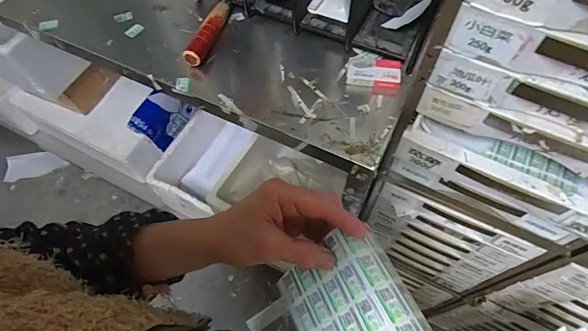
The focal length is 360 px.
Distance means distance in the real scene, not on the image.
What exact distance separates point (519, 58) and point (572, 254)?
0.365m

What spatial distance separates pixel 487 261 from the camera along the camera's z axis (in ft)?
2.221

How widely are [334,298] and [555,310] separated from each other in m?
0.650

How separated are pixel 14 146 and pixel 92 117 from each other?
524 mm

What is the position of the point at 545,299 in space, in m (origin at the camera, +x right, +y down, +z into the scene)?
(0.482, 0.257, 0.684)

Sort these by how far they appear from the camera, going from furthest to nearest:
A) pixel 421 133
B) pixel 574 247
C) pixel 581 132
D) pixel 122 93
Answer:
pixel 122 93
pixel 574 247
pixel 421 133
pixel 581 132

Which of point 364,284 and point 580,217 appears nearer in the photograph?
point 364,284

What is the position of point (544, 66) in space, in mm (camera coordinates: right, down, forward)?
(233, -92, 334)

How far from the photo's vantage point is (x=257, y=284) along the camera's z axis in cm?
129.0

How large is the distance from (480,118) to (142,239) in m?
0.380

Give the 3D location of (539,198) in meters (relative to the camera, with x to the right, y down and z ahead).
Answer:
(0.276, 0.037, 0.402)

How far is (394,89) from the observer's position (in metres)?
0.478

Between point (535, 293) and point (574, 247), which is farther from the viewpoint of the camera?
point (535, 293)

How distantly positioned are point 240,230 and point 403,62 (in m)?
0.332

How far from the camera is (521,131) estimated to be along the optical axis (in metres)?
0.392

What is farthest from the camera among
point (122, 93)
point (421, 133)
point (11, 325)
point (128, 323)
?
point (122, 93)

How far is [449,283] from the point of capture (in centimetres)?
84.6

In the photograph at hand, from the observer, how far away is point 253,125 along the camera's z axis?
0.469 metres

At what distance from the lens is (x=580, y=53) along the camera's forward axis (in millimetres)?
307

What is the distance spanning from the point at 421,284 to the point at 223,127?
860mm

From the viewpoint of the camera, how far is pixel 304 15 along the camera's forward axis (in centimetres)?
52.5

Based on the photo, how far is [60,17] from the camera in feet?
1.875

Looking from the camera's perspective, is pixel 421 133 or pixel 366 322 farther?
pixel 421 133
